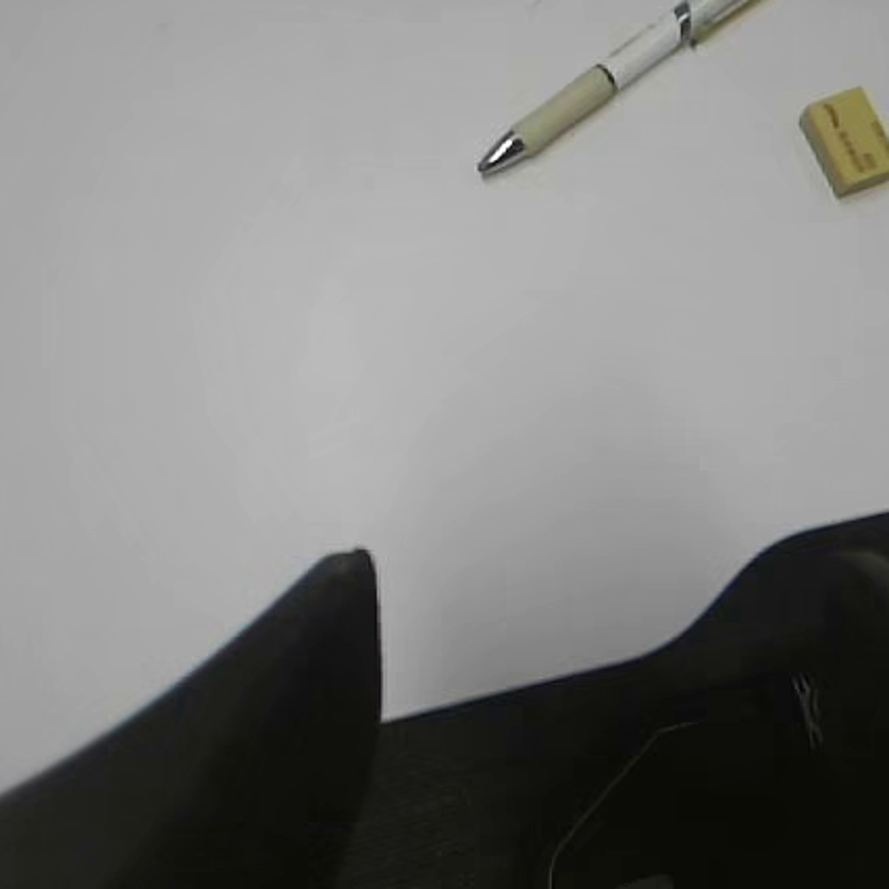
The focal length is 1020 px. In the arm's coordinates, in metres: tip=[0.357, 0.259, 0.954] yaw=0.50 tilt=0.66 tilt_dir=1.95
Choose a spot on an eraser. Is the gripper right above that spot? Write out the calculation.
Eraser: pixel (850, 142)
Where the gripper would land: (528, 648)
Error right in the picture ≈ 0.103 m
Error up in the picture ≈ 0.162 m
Picture right, in the arm's axes = (cos(yaw), sin(yaw)) = (cos(0.50), sin(0.50)) = (0.878, 0.479)
Picture up, in the arm's axes = (-sin(yaw), cos(yaw)) = (-0.479, 0.878)
Move = error right × picture right + error up × picture up = 0.103 × (0.878, 0.479) + 0.162 × (-0.479, 0.878) = (0.013, 0.192) m
Goal = tip + move = (0.357, 0.259) + (0.013, 0.192) = (0.370, 0.451) m
Length of the move = √(0.013² + 0.192²) = 0.192 m
Lined up (within 0.02 m)? 0.192 ≥ 0.02, so no
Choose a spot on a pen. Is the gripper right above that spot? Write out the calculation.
Pen: pixel (640, 51)
Where the gripper would land: (528, 648)
Error right in the picture ≈ 0.033 m
Error up in the picture ≈ 0.195 m
Picture right, in the arm's axes = (cos(yaw), sin(yaw)) = (cos(0.50), sin(0.50)) = (0.878, 0.479)
Picture up, in the arm's axes = (-sin(yaw), cos(yaw)) = (-0.479, 0.878)
Move = error right × picture right + error up × picture up = 0.033 × (0.878, 0.479) + 0.195 × (-0.479, 0.878) = (-0.064, 0.187) m
Goal = tip + move = (0.357, 0.259) + (-0.064, 0.187) = (0.293, 0.446) m
Length of the move = √((-0.064)² + 0.187²) = 0.198 m
Lined up (within 0.02 m)? 0.198 ≥ 0.02, so no
